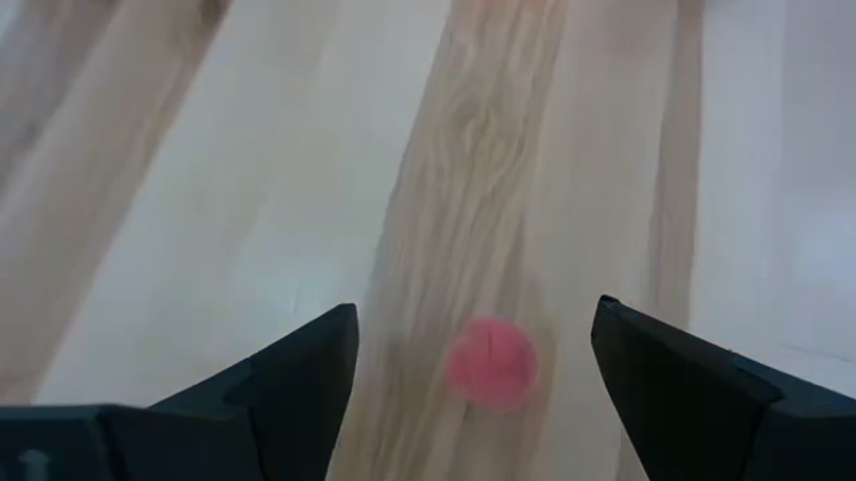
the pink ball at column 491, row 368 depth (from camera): 13.8 centimeters
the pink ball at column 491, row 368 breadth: 2.8 centimeters
